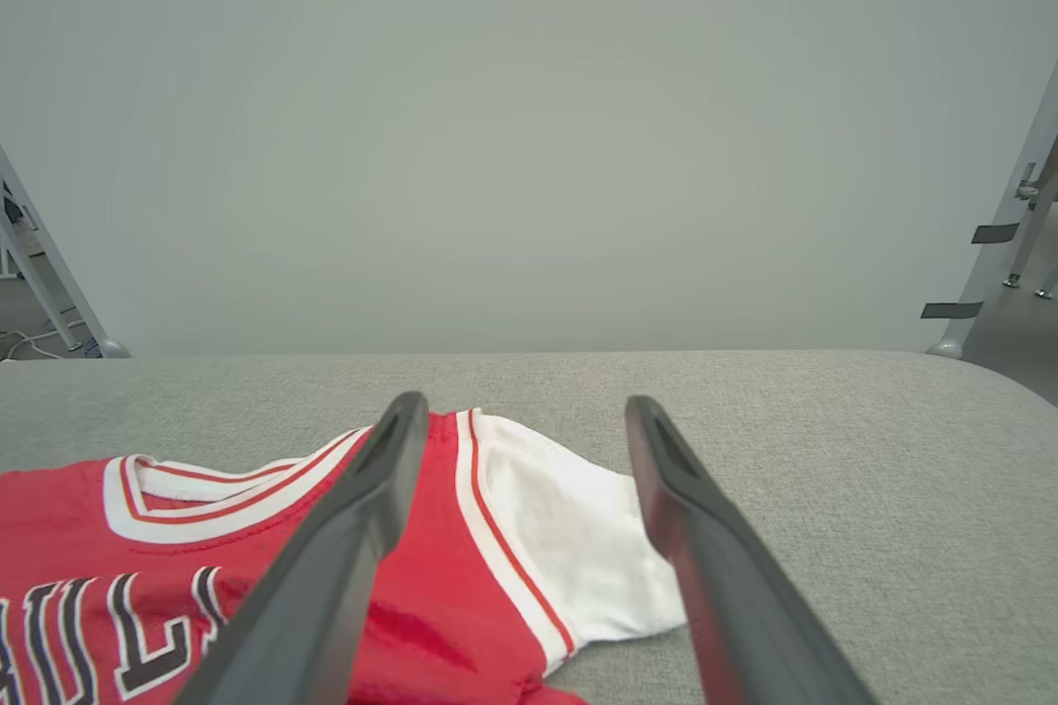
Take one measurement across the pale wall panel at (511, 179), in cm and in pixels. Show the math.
True size ≈ 116.0 cm
Endpoints: (22, 179), (1006, 179)
Size in the image = 1006 - 22 = 984 px
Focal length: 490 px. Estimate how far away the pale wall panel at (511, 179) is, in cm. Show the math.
Depth = focal length * true size / size in the image = 490 * 116.0 / 984 = 57.8 cm
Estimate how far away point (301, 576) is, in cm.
6.6
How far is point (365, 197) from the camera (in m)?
0.578
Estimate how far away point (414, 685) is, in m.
0.172
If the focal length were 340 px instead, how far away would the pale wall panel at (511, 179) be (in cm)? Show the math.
Depth = focal length * true size / size in the image = 340 * 116.0 / 984 = 40.1 cm
